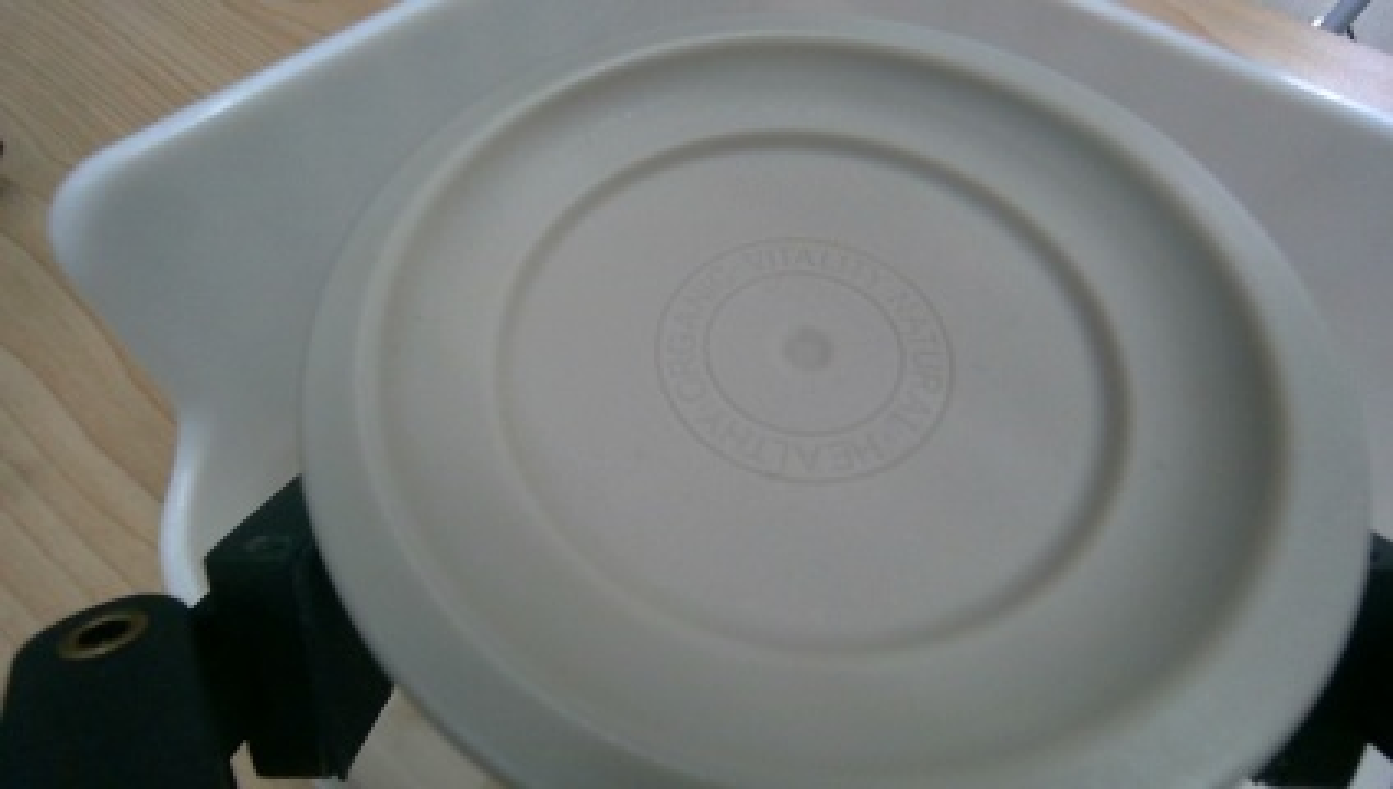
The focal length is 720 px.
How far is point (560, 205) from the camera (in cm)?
8.8
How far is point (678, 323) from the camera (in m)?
0.08
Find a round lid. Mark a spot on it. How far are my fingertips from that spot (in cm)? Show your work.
Where the fingertips would meet: at (751, 435), depth: about 11.2 cm
Round lid: at (832, 452), depth: about 7.6 cm
Forward = object depth - fingertip depth = 7.6 - 11.2 = -3.6 cm
Right of the fingertips: about 0.6 cm
Down from the fingertips: about 0.0 cm
Total distance = sqrt(forward^2 + right^2 + down^2) = sqrt((-3.6)^2 + 0.6^2 + 0.0^2) = 3.6 cm
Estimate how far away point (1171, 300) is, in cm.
8.0
